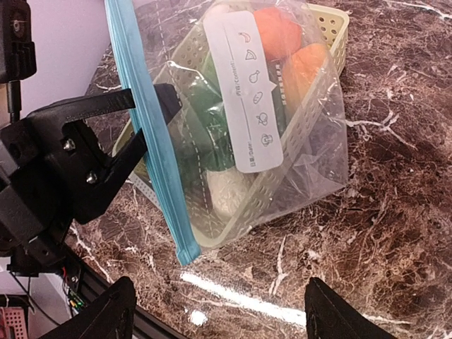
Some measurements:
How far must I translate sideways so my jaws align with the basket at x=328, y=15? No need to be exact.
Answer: 5 inches right
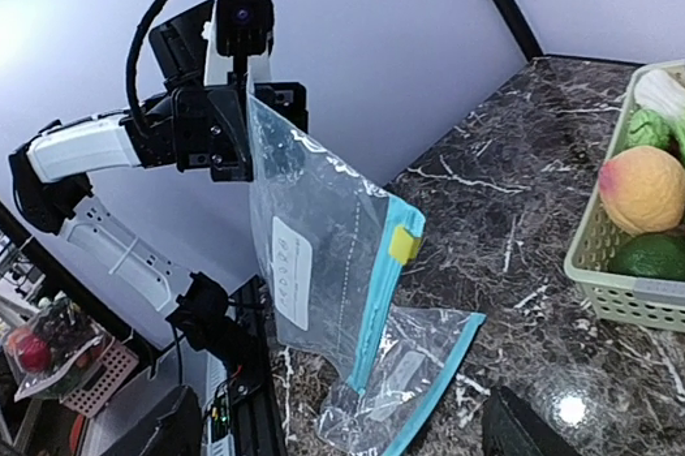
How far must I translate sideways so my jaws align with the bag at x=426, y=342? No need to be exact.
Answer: 4 inches right
